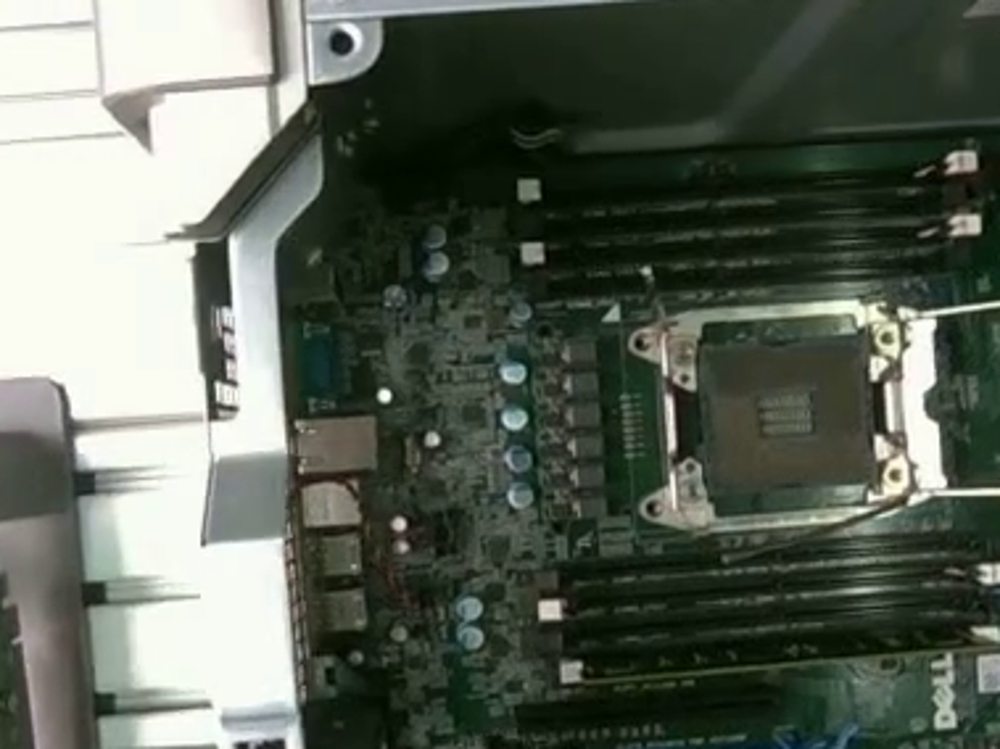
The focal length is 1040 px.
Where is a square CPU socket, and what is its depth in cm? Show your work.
Location: (787, 407)
Opposite edges: (703, 421), (868, 409)
Span in the image = sqrt((868 - 703)**2 + (421 - 409)**2) = 165 px
Actual span ~ 5.7 cm
Depth = focal length * actual span / span in the image = 1040 * 5.7 / 165 = 35.9 cm
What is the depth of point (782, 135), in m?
0.34
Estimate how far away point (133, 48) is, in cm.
20.1
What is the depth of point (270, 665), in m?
0.20
